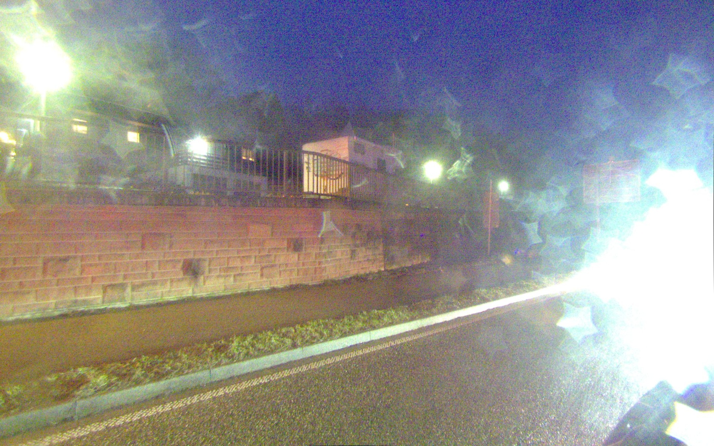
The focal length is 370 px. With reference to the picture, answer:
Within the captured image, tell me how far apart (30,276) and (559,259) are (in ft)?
48.0

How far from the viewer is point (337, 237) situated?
8.55 m

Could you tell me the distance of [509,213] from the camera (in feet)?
99.0

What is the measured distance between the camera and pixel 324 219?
8098 mm

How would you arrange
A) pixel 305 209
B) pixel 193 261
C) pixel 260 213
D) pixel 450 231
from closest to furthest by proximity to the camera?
pixel 193 261, pixel 260 213, pixel 305 209, pixel 450 231

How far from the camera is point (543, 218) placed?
49583 mm

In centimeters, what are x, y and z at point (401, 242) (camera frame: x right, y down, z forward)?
(154, 71, 1168)

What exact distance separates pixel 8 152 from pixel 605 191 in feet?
105

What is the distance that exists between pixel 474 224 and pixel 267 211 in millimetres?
15346

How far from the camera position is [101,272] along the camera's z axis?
5506mm

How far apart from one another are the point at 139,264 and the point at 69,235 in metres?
0.99

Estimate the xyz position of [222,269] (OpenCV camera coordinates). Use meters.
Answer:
(-2.33, 0.88, 6.64)

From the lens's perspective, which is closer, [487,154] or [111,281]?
[111,281]

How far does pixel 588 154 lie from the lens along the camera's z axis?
28736mm

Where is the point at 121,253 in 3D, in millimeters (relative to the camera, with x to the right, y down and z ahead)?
(-3543, 507, 5660)

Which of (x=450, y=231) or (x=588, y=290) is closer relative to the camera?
(x=588, y=290)

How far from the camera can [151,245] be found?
5.92 meters

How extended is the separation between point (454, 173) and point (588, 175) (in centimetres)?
3954

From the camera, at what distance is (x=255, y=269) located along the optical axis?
7.06m

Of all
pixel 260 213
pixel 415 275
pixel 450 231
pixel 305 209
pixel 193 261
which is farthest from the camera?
pixel 450 231

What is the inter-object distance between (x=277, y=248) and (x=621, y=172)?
82.0 ft

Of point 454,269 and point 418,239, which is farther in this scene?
point 418,239

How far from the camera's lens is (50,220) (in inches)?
203
